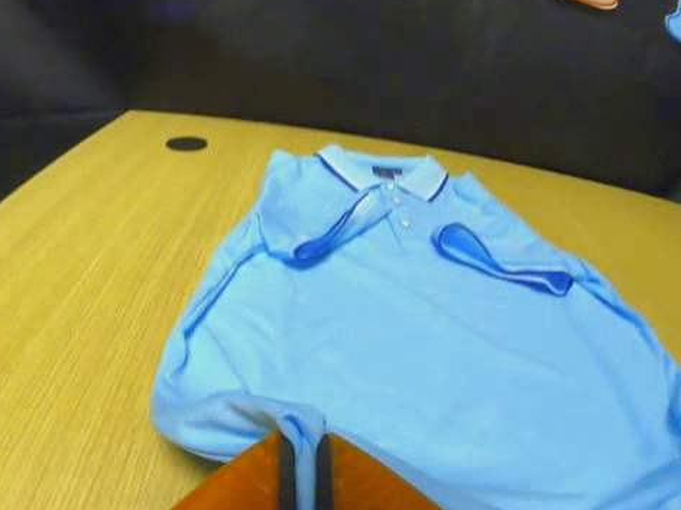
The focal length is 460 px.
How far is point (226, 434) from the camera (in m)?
0.171
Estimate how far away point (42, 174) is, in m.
0.433
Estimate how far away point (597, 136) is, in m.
0.615
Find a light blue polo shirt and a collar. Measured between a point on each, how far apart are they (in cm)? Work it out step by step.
Light blue polo shirt: at (398, 324), depth ≈ 31.3 cm
Collar: at (365, 169), depth ≈ 53.6 cm
Gap across the image ≈ 17.1 cm
Depth gap = 53.6 − 31.3 = 22.3 cm
Total distance = √(gap across the image² + depth gap²) = √(17.1² + 22.3²) = 28.1 cm
